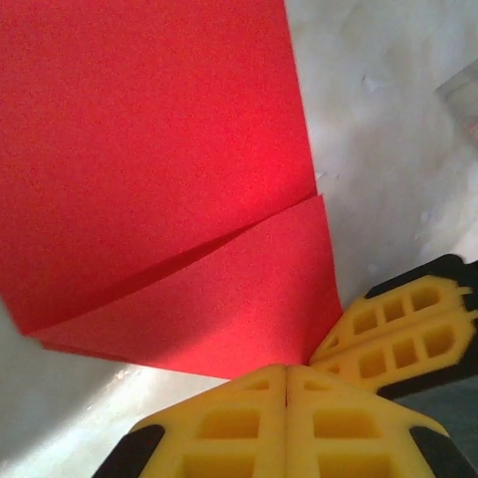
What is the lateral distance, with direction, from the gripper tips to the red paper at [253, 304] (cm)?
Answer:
Left by 1.1 centimetres
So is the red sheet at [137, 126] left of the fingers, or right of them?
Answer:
Left
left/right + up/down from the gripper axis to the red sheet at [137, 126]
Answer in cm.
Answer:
Left by 3.9 centimetres and up by 5.4 centimetres
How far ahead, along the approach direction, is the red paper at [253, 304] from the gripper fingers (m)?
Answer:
0.039 metres
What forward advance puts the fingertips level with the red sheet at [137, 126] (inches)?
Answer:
1.4 inches
